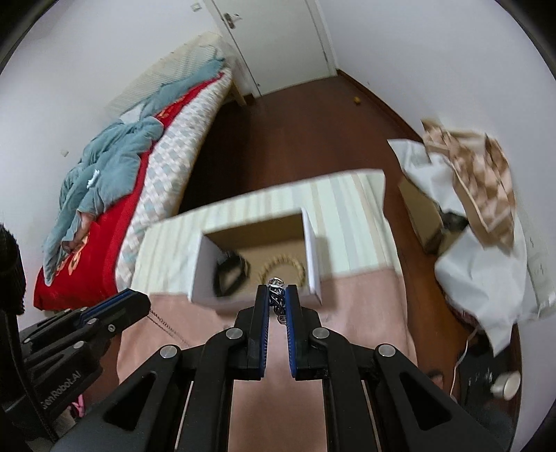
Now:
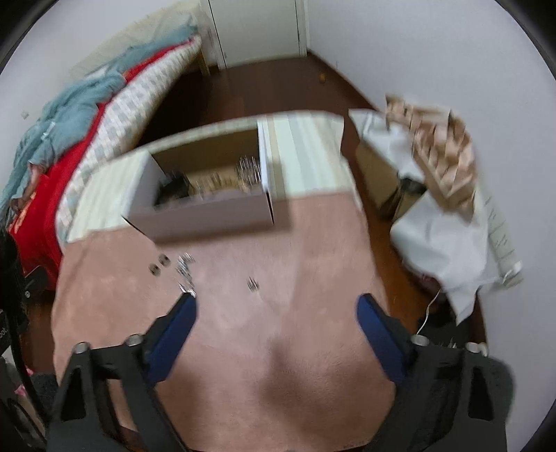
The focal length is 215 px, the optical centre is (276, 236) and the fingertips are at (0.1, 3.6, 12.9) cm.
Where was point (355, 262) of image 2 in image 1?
[390, 336]
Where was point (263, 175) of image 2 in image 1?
[310, 274]
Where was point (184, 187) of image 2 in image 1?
[239, 264]
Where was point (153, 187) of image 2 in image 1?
[211, 269]
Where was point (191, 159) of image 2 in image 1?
[243, 237]
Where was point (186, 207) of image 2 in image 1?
[246, 300]
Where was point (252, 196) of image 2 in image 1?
[303, 296]
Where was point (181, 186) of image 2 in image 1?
[237, 263]
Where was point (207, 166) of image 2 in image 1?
[259, 243]
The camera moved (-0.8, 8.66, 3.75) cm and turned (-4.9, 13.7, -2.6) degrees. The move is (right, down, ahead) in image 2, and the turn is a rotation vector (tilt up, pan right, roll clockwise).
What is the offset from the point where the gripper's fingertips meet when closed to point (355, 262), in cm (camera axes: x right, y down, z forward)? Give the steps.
Match in image 1: (390, 336)
Lens distortion: too large to triangulate
Depth ≈ 23.5 cm
Right of the camera ≈ 9.1 cm
Down from the camera ≈ 3.0 cm
Offset = (right, down, depth) - fingertips = (9.1, 3.0, 23.5) - (0.1, 3.6, 12.9) = (9.0, -0.6, 10.6) cm
Would closing now pinch that exact spot? no
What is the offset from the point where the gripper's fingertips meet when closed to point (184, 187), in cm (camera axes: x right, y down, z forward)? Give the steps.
Match in image 1: (239, 264)
Lens distortion: too large to triangulate
Depth ≈ 30.9 cm
Right of the camera ≈ -14.5 cm
Down from the camera ≈ -7.6 cm
Offset = (right, down, depth) - fingertips = (-14.5, -7.6, 30.9) - (0.1, 3.6, 12.9) = (-14.6, -11.2, 18.0) cm
Would closing now pinch that exact spot? no
